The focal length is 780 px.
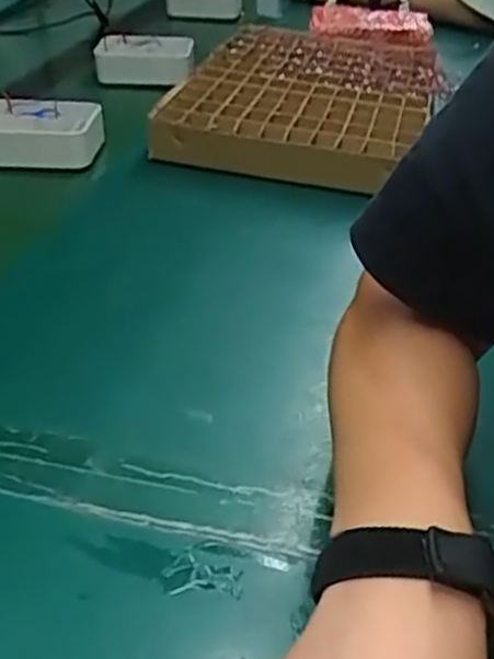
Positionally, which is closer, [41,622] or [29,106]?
[41,622]

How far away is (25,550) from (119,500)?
0.190 ft

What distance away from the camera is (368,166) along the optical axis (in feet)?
2.60

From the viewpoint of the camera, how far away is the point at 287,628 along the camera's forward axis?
39.2 cm

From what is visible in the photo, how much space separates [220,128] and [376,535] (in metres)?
0.61

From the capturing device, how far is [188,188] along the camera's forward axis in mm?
812

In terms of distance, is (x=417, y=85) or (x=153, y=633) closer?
(x=153, y=633)

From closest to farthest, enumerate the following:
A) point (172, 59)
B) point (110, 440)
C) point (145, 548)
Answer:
point (145, 548) < point (110, 440) < point (172, 59)

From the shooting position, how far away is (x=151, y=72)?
3.533 ft

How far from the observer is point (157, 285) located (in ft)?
2.35

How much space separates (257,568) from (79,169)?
0.55 m

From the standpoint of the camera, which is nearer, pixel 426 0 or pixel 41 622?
pixel 41 622

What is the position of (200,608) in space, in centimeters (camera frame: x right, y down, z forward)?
(-2.3, 14.4, 40.5)

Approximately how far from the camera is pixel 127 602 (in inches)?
16.01

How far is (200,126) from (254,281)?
0.645ft

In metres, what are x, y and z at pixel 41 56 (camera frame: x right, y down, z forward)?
(-0.307, -0.411, 1.230)

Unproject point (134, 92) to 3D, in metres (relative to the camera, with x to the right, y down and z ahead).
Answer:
(-0.145, -0.309, 1.051)

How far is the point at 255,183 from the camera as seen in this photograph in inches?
32.19

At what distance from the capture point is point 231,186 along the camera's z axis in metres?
0.81

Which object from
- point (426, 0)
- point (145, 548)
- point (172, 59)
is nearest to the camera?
point (145, 548)

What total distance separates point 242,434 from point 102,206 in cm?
35.8

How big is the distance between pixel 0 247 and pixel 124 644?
0.44 m

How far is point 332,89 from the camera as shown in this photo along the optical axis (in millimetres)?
953
